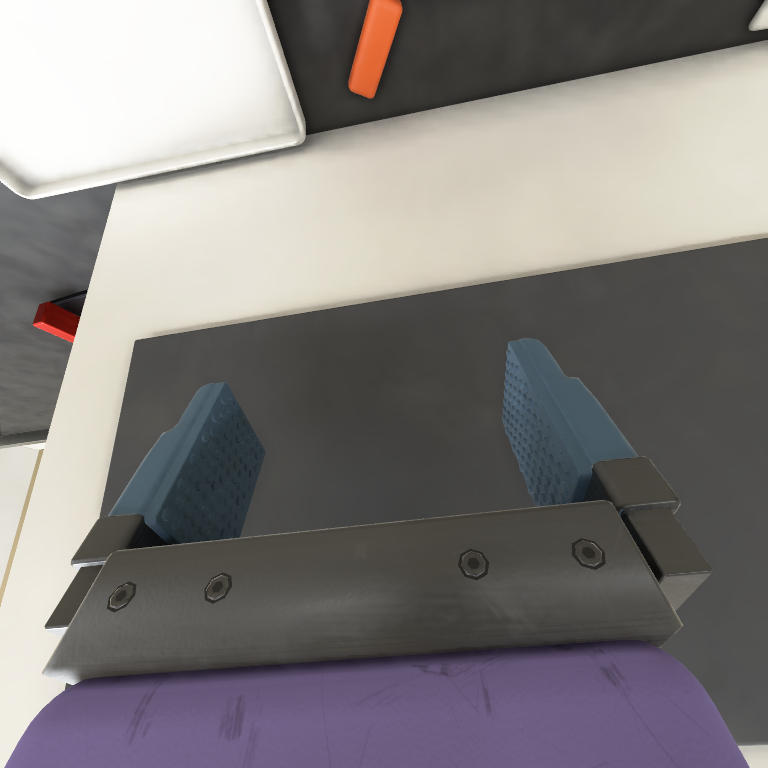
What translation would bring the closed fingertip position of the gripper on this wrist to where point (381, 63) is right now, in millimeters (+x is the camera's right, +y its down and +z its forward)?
(2, -246, 136)

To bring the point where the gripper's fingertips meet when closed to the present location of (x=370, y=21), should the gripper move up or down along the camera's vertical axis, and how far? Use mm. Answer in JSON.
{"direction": "up", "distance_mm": 255}

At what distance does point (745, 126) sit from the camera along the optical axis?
25.5 centimetres

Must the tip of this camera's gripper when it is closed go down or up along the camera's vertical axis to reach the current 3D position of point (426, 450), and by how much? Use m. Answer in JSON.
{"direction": "down", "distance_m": 0.028}

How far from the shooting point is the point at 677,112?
0.883 feet

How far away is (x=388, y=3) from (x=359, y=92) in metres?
0.06

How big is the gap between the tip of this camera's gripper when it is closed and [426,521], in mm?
70

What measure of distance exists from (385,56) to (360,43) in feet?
0.06

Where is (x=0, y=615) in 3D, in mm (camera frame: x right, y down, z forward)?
(-211, 128, 197)

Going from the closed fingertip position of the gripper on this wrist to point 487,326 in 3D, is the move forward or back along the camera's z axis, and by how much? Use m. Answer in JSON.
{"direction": "forward", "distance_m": 0.077}

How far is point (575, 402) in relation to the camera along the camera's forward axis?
0.291 feet

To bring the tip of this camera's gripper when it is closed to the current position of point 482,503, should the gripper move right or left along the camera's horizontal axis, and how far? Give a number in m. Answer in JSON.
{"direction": "right", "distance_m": 0.052}

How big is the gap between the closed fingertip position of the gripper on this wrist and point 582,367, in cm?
12.6

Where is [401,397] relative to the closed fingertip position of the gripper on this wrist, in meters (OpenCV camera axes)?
(0.014, 0.001, 0.067)

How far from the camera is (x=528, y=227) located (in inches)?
9.75

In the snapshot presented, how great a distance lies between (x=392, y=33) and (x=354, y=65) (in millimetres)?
34

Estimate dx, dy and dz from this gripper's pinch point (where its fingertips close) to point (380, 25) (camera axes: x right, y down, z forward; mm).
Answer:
(2, -254, 116)

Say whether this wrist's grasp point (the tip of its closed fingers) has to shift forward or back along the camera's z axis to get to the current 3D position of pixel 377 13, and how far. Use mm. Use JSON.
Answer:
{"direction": "forward", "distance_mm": 110}

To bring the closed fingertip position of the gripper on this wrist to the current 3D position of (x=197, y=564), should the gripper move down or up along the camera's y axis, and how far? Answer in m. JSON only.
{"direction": "down", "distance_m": 0.026}

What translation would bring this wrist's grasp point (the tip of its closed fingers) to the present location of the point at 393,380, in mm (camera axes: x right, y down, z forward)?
(10, -9, 72)
